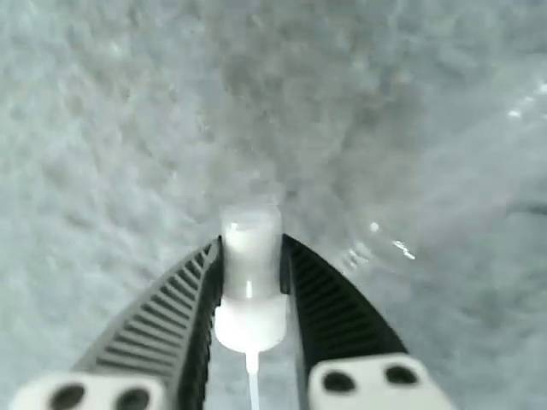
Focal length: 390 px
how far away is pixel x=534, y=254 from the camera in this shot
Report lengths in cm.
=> about 17.8 cm
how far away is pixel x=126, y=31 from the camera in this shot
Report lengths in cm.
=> about 16.3 cm
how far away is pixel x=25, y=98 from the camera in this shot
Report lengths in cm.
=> about 17.4 cm
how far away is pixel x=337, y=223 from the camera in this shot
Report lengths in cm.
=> about 17.9 cm
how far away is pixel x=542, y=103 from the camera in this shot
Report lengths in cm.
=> about 15.7 cm
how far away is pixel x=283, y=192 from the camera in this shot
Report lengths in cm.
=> about 17.7 cm
